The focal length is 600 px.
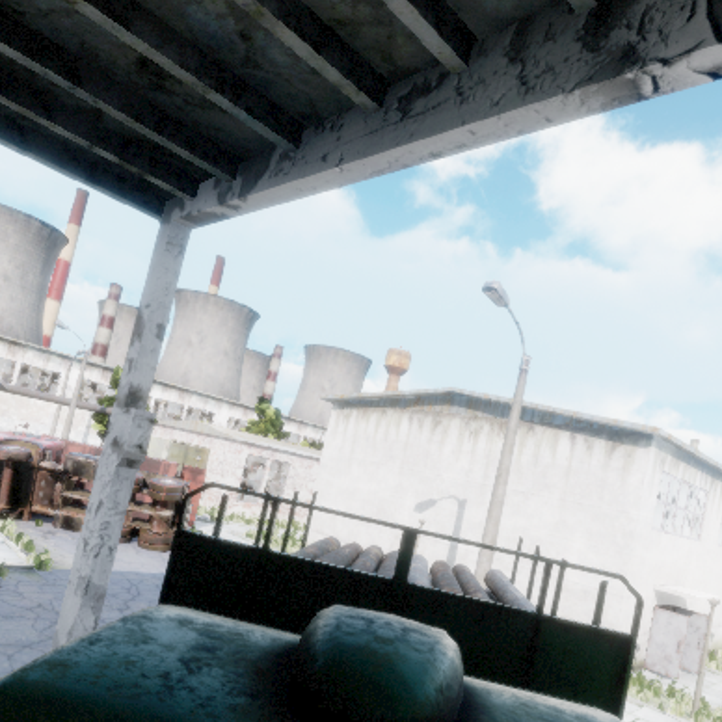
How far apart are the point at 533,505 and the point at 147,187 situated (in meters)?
17.3

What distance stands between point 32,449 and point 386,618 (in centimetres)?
2534

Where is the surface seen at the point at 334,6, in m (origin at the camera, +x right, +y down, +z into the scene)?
(-0.20, -2.85, 5.31)

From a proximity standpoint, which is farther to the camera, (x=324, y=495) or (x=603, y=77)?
(x=324, y=495)

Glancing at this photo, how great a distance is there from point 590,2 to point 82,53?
192 inches

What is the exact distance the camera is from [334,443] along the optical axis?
30.2m

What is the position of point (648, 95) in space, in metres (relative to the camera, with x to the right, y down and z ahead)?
(1.97, -1.76, 4.20)

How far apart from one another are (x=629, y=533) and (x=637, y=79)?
17732 mm

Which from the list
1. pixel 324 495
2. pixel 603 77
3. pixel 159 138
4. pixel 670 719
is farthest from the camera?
pixel 324 495

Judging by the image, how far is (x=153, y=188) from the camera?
29.8 feet

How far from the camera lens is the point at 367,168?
20.0ft

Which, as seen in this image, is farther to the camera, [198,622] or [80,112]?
[80,112]

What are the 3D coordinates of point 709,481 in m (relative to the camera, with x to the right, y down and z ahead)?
(14.37, 5.02, 23.33)

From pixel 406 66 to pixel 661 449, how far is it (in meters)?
17.9

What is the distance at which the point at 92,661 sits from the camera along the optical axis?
7.69 ft

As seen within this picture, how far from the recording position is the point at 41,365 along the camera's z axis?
62.1m

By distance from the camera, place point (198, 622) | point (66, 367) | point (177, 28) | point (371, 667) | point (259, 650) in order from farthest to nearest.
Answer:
point (66, 367) > point (177, 28) > point (198, 622) > point (259, 650) > point (371, 667)

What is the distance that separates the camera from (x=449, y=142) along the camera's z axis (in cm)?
532

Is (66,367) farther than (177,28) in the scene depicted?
Yes

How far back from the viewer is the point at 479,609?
12.9 feet

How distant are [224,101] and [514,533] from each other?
19.0 m

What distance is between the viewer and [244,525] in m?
35.4

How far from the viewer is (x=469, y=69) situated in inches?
205
